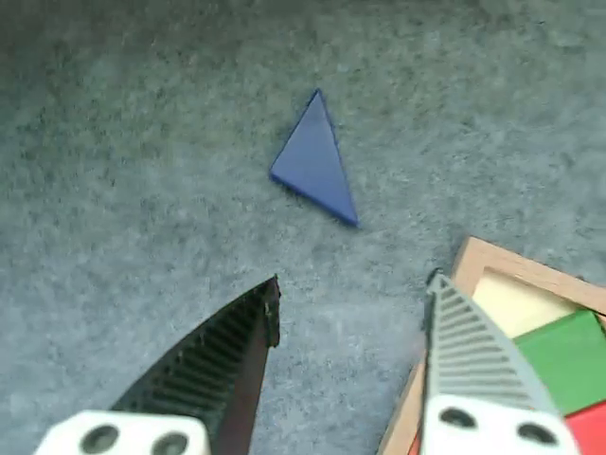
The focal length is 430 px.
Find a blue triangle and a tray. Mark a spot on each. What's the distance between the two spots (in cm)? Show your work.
Blue triangle: pixel (314, 161), depth ≈ 19.5 cm
Tray: pixel (511, 263), depth ≈ 18.3 cm
Difference across the image ≈ 9.5 cm
Depth difference = 19.5 - 18.3 = 1.2 cm
Total distance = sqrt(difference across the image^2 + depth difference^2) = sqrt(9.5^2 + 1.2^2) = 9.6 cm
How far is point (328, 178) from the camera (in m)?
0.192
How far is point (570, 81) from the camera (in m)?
0.194
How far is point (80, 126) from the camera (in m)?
0.212
